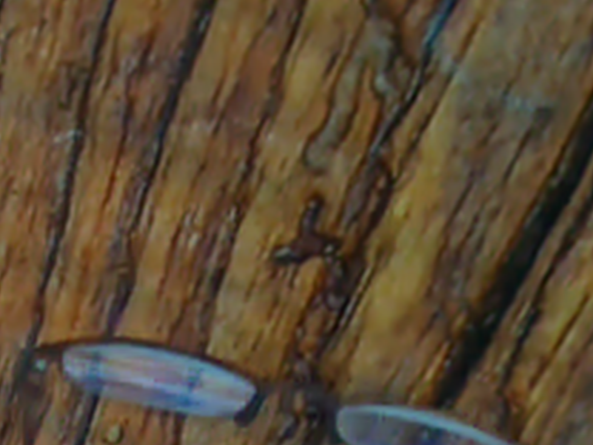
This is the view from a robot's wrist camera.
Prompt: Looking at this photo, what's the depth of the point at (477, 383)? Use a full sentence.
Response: Seen from the camera, the point at (477, 383) lies at a depth of 33 centimetres.

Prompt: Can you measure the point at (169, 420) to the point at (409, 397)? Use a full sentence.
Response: A straight line from the point at (169, 420) to the point at (409, 397) would be 6 centimetres long.

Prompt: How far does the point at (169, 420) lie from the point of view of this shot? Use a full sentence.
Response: In camera coordinates, the point at (169, 420) has a depth of 34 centimetres.

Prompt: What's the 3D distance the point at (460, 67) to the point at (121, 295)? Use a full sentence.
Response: The direct distance between the point at (460, 67) and the point at (121, 295) works out to 10 centimetres.

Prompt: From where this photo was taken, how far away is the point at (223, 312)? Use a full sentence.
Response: From the look of it, the point at (223, 312) is 33 centimetres from the camera.

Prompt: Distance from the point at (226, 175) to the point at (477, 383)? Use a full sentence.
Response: The distance separating the point at (477, 383) and the point at (226, 175) is roughly 8 centimetres.

